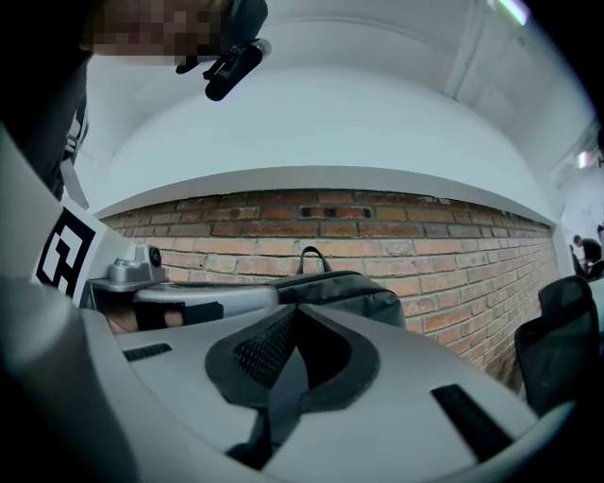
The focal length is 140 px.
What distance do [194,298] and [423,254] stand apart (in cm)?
53.3

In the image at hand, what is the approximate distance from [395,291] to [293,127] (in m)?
0.57

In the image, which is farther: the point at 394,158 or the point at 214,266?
the point at 214,266

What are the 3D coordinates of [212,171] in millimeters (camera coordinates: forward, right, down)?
(354, -246, -195)

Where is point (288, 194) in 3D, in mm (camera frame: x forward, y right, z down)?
(463, -35, -147)

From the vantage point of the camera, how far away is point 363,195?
0.44m

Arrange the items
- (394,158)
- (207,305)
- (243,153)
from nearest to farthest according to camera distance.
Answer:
(207,305) < (394,158) < (243,153)

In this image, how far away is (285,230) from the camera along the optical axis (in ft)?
1.40

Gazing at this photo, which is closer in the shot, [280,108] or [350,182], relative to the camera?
[350,182]

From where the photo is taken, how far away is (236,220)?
1.488ft

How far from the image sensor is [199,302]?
0.07 meters

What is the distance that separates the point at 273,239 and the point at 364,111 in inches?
22.74

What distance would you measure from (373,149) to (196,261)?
63.9 centimetres

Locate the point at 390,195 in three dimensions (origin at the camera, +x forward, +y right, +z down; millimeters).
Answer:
(429, 310, -147)

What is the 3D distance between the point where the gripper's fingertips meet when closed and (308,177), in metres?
0.34

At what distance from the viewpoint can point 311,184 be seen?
0.39m

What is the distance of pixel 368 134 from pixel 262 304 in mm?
507

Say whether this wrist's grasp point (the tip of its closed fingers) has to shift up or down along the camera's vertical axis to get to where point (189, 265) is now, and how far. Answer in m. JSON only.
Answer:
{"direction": "down", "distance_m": 0.037}

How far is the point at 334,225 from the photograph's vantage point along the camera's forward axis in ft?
1.36

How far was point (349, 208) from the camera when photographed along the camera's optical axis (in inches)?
16.89

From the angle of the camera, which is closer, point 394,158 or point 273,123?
point 394,158

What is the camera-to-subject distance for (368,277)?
1.190 ft

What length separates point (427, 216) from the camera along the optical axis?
1.297ft

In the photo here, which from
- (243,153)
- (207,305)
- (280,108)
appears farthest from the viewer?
(280,108)

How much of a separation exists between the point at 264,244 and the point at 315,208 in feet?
0.63

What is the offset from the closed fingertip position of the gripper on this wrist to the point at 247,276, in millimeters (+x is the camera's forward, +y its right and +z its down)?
(283, -139, 55)

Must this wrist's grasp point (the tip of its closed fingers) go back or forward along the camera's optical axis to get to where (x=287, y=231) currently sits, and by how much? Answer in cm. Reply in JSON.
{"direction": "forward", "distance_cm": 31.8}
